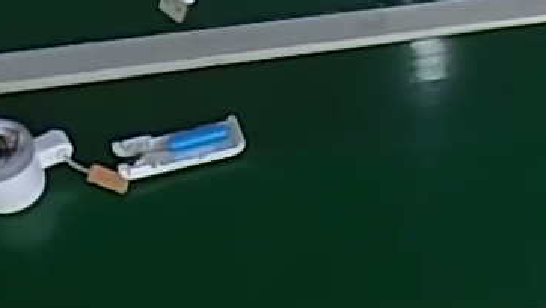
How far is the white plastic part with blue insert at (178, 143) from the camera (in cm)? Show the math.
Endpoints: (116, 167), (245, 137)
Actual span ≈ 11.0 cm
Span in the image = √((245 − 116)² + (167 − 137)²) = 132 px
Focal length ≈ 950 px
Distance from the camera = focal length × actual span / span in the image = 950 × 11.0 / 132 = 79.2 cm
